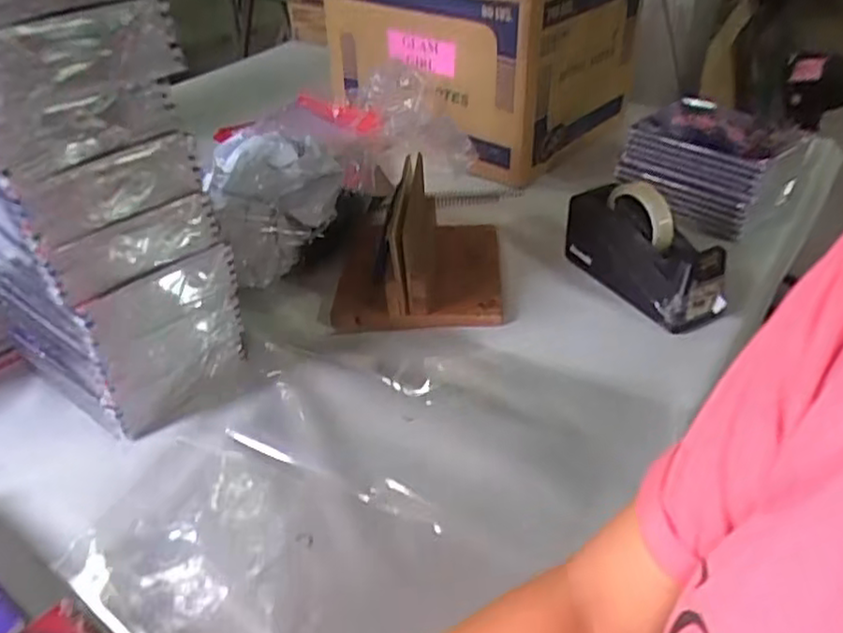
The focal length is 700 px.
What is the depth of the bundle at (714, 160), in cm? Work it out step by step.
Edge pixels: (626, 136), (792, 194)
Actual size ≈ 24.8 cm
Apparent size = √((792 − 626)² + (194 − 136)²) = 176 px
Depth = focal length × actual size / apparent size = 700 × 24.8 / 176 = 98.6 cm
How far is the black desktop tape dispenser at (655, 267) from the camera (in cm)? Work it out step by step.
Edge pixels: (571, 197), (726, 308)
Actual size ≈ 22.5 cm
Apparent size = √((726 − 571)² + (308 − 197)²) = 191 px
Depth = focal length × actual size / apparent size = 700 × 22.5 / 191 = 82.5 cm
